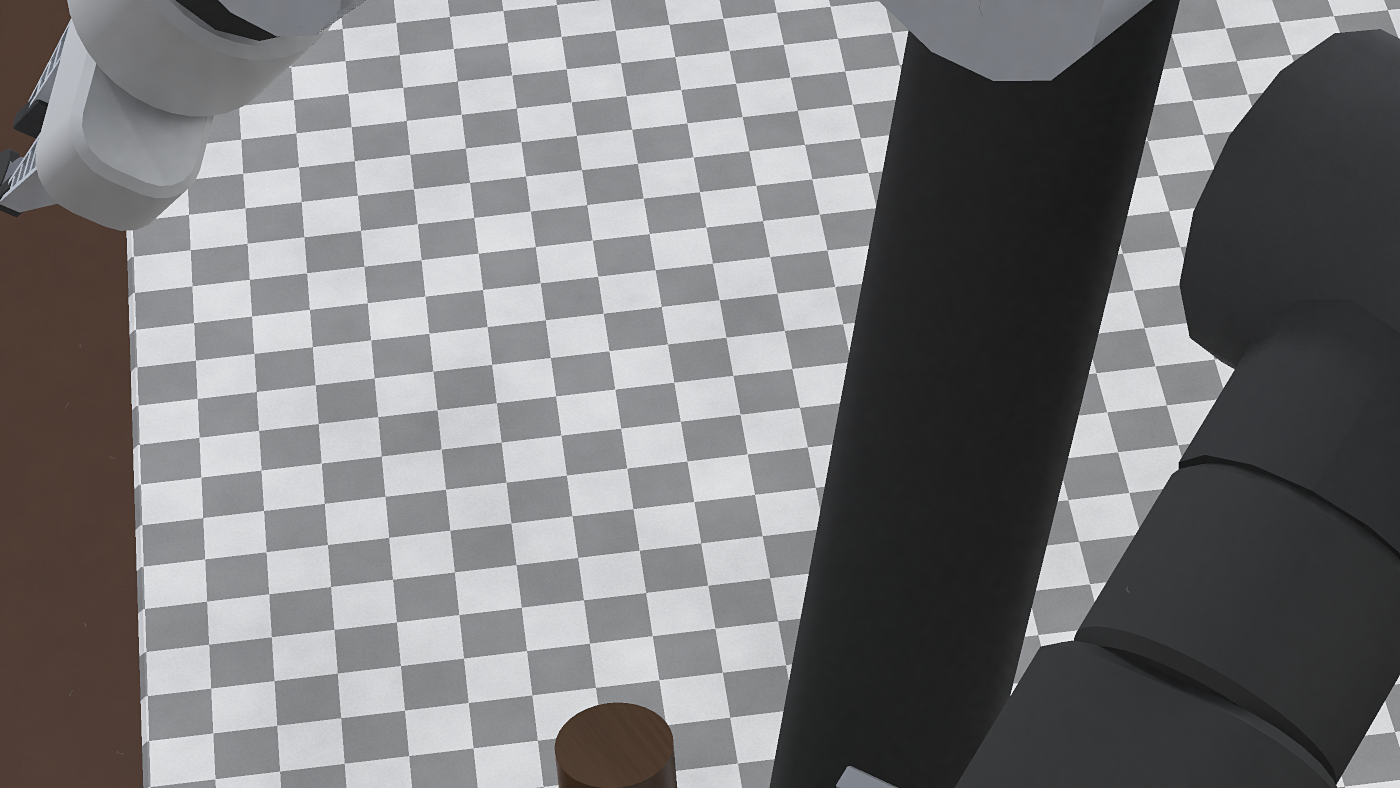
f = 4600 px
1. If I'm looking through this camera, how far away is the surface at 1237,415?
Approximately 986 millimeters.
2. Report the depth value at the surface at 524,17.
It's 1893 millimeters away.
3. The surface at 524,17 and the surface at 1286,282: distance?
My estimate is 927 millimeters.
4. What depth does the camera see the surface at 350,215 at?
Estimated at 1802 millimeters.
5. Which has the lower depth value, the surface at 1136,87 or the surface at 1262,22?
the surface at 1136,87
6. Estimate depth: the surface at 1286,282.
The depth is 997 millimeters.
